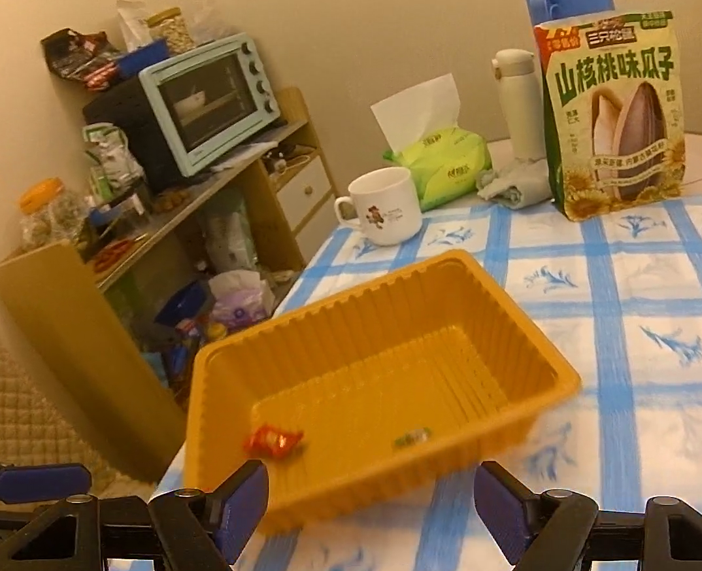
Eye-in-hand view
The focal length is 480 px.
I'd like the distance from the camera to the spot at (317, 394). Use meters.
Roughly 0.446 m from the viewpoint.
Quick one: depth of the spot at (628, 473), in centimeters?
Roughly 27.3 cm from the viewpoint.
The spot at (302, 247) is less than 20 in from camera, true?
no
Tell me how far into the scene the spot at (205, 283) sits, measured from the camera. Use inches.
Estimated at 51.1 in.
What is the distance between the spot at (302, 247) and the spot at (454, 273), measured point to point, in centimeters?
approx 96.7 cm
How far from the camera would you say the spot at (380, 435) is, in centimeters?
Roughly 37.9 cm.
